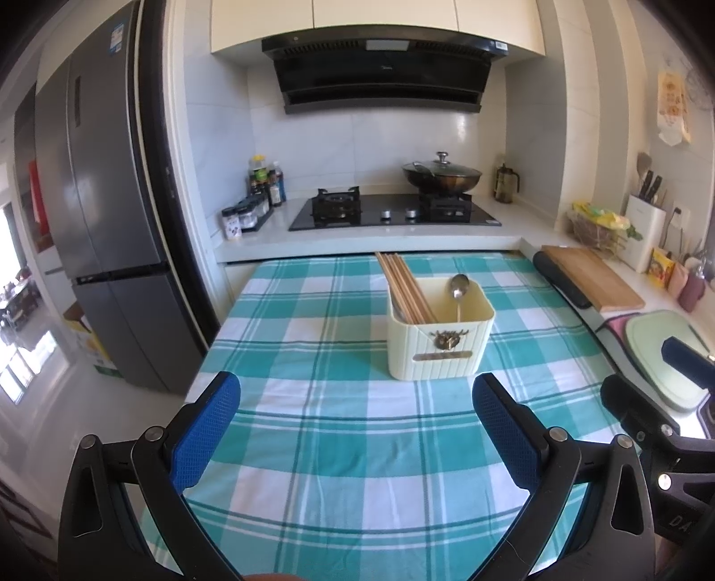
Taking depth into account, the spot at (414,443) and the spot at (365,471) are 8.1 cm apart.
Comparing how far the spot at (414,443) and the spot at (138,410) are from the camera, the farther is the spot at (138,410).
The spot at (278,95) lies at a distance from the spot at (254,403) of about 128.1 cm.
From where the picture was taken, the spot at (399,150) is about 117.4 cm away.
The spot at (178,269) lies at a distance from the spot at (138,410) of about 105.4 cm.
